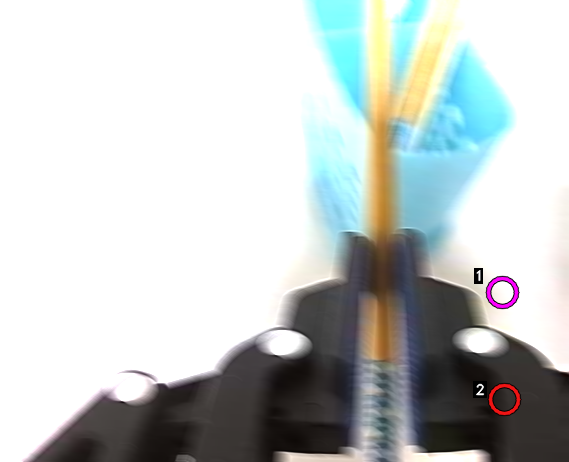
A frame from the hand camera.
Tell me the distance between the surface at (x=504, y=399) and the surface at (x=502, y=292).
0.266 m
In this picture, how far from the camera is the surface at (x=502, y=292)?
0.305 m
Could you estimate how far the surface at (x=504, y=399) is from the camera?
0.065 m
